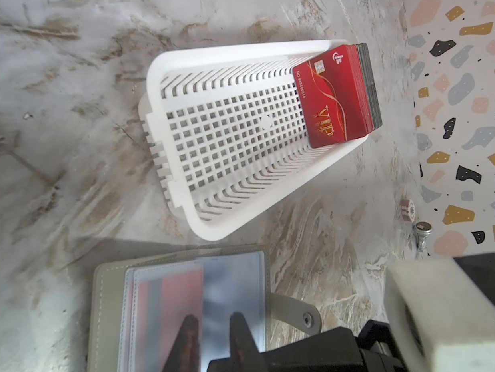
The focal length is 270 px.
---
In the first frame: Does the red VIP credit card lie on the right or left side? right
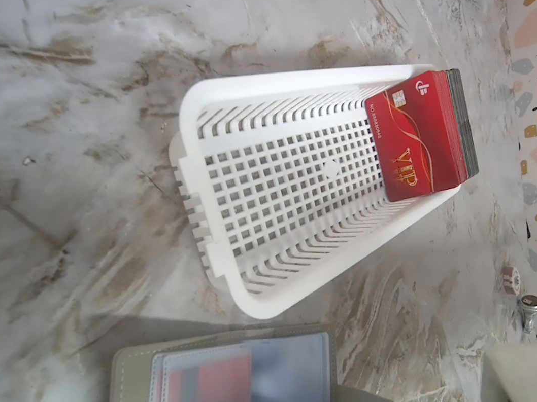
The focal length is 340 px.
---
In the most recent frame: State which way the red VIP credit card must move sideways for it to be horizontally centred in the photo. left
